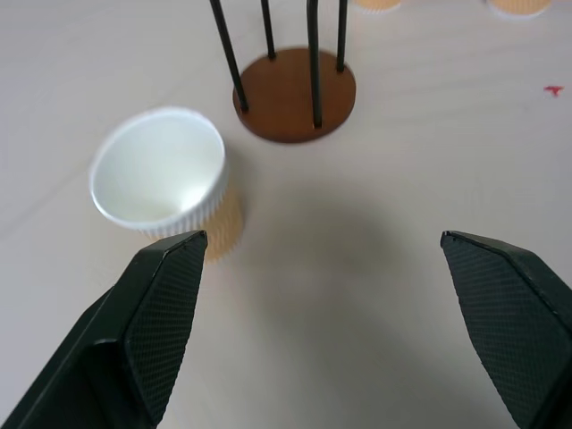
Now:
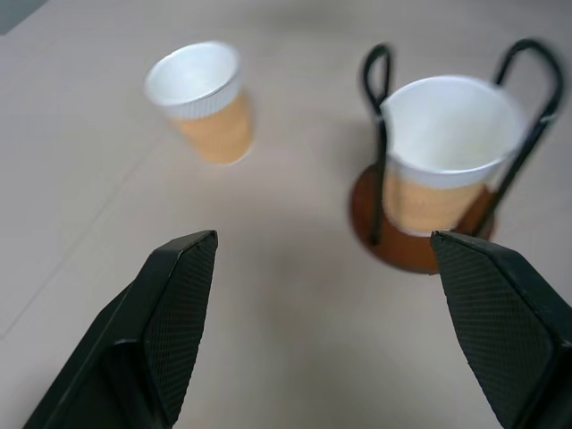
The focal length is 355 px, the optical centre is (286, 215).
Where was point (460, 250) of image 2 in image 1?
on the gripper
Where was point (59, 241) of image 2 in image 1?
[200, 58]
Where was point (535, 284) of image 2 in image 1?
on the gripper
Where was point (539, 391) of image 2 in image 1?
on the gripper
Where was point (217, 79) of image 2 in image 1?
out of view
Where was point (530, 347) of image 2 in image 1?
on the gripper
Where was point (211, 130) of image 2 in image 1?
out of view
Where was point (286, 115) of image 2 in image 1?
out of view
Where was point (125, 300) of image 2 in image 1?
on the gripper
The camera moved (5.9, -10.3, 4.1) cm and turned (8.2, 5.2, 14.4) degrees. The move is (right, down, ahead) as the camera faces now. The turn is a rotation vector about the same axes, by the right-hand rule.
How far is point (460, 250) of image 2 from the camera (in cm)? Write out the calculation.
Same point in image 1: it moves with the camera, so can't triangulate
Depth ≈ 8.7 cm
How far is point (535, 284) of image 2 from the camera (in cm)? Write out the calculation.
Same point in image 1: it moves with the camera, so can't triangulate
Depth ≈ 6.7 cm
